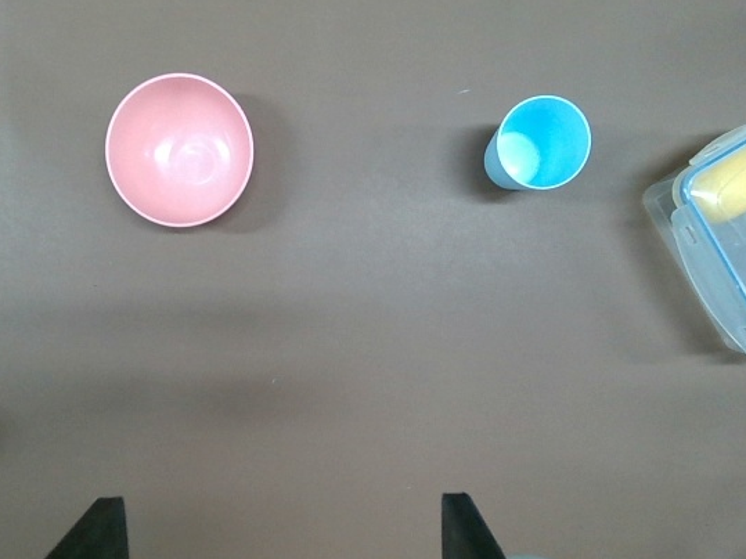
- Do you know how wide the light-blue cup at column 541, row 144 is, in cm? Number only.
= 8.0
